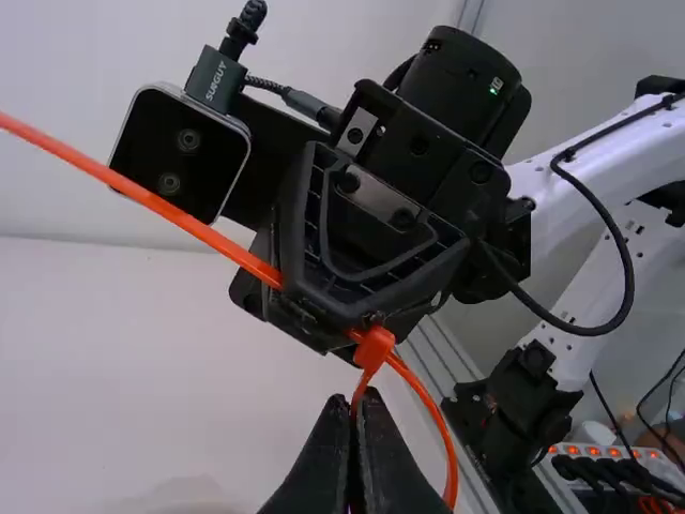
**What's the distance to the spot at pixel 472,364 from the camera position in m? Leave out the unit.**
0.703

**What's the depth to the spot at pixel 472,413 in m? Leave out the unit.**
0.571

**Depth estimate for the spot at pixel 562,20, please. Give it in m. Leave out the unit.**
0.803

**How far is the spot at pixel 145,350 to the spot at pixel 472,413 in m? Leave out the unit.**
0.469

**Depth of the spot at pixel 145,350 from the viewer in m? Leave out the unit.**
0.595

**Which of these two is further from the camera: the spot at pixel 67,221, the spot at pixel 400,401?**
spot at pixel 67,221

